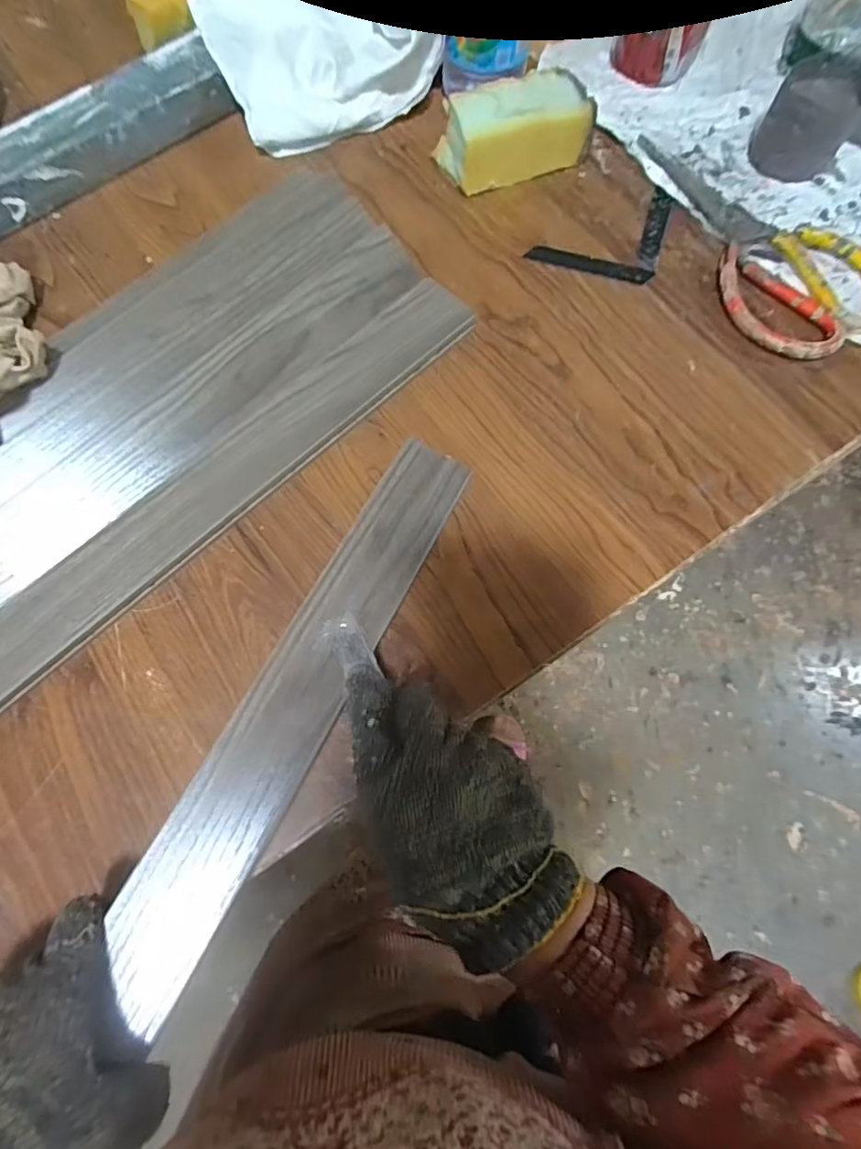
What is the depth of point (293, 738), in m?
0.31
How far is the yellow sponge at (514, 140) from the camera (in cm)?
45.8
